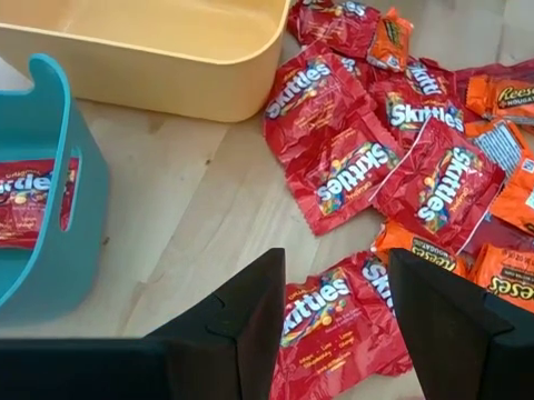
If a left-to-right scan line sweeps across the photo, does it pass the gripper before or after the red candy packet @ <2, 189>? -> after
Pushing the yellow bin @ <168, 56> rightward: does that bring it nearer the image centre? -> yes
